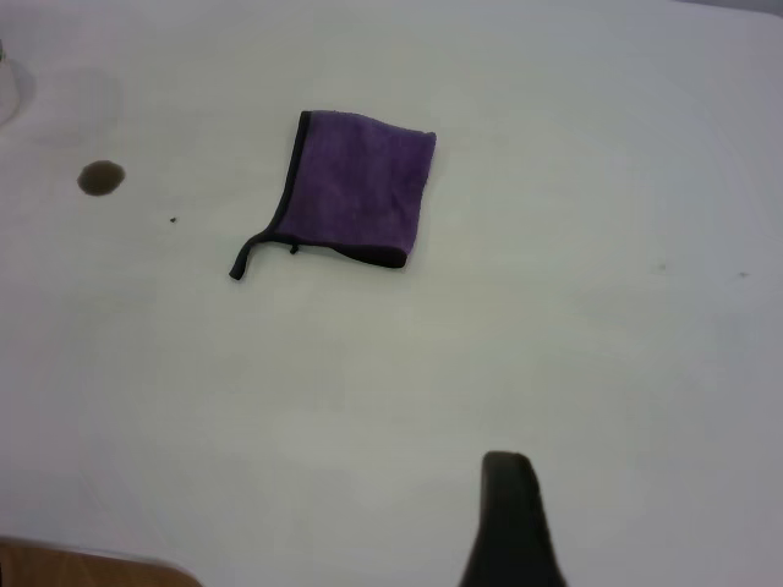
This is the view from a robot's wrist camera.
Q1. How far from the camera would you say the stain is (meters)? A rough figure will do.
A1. 0.59 m

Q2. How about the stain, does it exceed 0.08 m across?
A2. Nope

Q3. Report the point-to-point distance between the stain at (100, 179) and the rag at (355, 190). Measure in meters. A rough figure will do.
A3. 0.20 m

